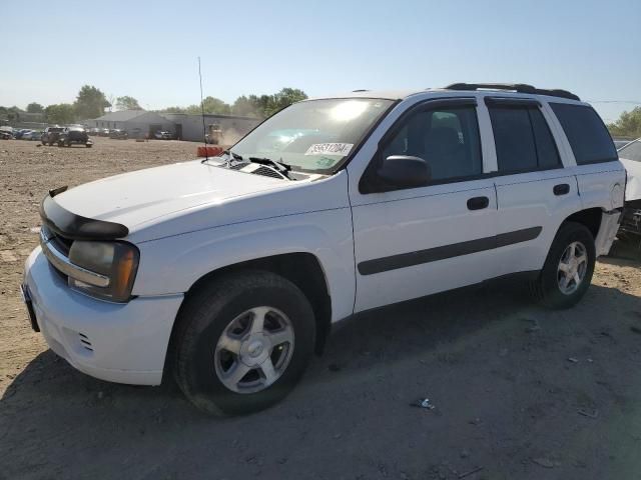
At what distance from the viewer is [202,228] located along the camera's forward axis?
242cm

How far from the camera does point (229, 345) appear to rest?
104 inches

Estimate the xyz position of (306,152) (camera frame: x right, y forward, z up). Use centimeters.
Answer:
(-9, 325, 57)

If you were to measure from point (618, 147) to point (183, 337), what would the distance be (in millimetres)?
7807

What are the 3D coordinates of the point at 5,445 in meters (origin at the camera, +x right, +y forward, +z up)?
(-1.55, 2.47, -1.01)

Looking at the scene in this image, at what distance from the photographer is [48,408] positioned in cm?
278

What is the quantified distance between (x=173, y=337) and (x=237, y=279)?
43 cm

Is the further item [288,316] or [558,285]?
[558,285]

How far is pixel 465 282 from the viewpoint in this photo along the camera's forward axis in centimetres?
358

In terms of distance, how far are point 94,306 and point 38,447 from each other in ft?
2.62

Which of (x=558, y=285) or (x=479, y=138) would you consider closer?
(x=479, y=138)

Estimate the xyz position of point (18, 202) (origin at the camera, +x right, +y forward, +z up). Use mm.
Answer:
(-5299, 8820, 659)

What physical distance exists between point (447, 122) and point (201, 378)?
7.65 feet

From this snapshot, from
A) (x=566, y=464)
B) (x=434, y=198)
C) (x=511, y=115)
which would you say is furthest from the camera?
(x=511, y=115)

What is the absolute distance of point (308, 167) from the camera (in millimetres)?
3074

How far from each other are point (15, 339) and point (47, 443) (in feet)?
4.39

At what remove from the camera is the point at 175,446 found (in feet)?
8.29

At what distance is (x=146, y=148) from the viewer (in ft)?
126

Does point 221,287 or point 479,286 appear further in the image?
point 479,286

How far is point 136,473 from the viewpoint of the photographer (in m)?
2.33

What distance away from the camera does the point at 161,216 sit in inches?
95.0

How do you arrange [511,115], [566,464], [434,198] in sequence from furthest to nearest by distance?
[511,115]
[434,198]
[566,464]

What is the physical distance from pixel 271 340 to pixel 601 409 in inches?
78.3
